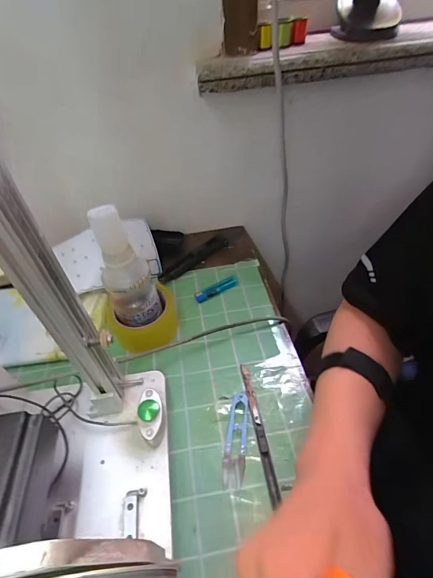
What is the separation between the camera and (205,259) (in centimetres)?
59.4

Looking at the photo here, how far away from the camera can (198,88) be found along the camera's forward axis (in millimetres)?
438

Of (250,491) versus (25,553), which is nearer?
(25,553)

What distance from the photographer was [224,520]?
31.9 cm

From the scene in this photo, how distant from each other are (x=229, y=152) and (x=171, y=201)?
143 mm

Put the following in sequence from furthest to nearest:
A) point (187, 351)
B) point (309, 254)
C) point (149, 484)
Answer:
point (309, 254), point (187, 351), point (149, 484)

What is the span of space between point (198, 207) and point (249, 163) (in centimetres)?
12.6

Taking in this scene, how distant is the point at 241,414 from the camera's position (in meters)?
0.398

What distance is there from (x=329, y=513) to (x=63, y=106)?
53.7 cm

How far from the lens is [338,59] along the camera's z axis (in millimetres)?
443

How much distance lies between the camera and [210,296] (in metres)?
0.527

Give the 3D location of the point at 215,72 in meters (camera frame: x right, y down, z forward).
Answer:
(-0.001, -0.291, 0.429)

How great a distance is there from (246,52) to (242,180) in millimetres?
185

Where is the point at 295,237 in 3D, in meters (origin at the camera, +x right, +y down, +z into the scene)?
(0.169, -0.109, 0.682)

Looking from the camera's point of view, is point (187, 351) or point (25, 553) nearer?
point (25, 553)

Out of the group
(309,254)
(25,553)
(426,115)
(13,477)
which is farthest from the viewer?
(309,254)

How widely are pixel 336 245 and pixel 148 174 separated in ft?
1.352

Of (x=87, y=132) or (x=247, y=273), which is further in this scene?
(x=247, y=273)

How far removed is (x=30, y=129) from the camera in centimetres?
46.6

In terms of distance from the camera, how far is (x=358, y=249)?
0.688 m

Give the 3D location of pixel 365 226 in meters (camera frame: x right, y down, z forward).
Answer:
(0.308, -0.129, 0.661)

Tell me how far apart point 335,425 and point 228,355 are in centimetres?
20.7

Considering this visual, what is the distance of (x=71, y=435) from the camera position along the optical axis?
0.367m
